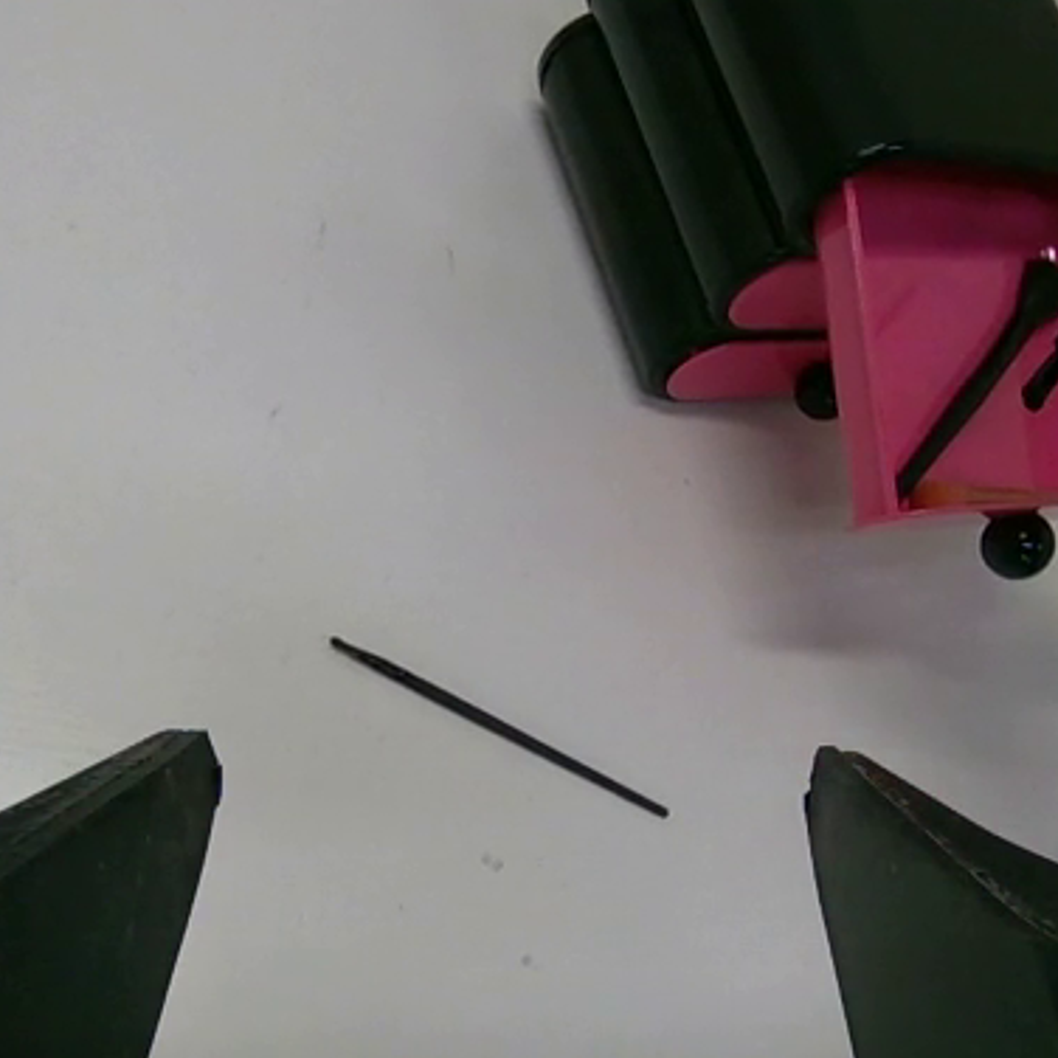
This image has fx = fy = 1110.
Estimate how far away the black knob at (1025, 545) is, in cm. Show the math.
Actual size ~ 2.9 cm
Edges: (980, 545), (1053, 545)
Size in the image = 1053 - 980 = 73 px
Depth = focal length * actual size / size in the image = 1110 * 2.9 / 73 = 44.1 cm
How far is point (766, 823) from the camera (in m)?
0.502
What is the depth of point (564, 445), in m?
0.529
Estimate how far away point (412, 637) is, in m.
0.461
